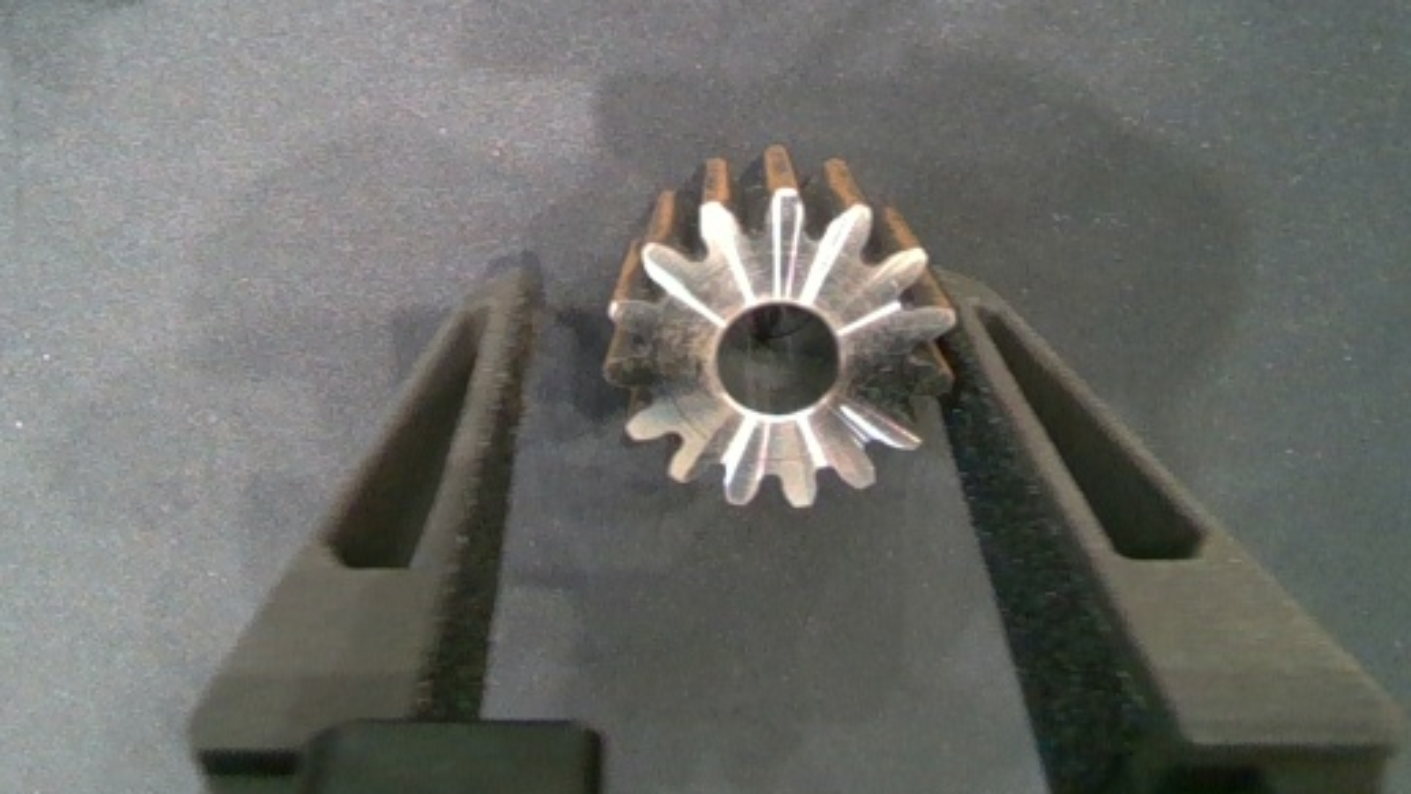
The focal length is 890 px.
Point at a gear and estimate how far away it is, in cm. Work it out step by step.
Position in the image: (773, 350)
Opposite edges: (655, 215), (881, 441)
Size in pixels = √((881 - 655)² + (441 - 215)²) = 320 px
True size ≈ 3.9 cm
Distance = focal length · true size / size in pixels = 890 · 3.9 / 320 = 10.8 cm
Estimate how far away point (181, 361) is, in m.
0.143
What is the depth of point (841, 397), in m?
0.105
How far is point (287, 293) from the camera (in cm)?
13.7
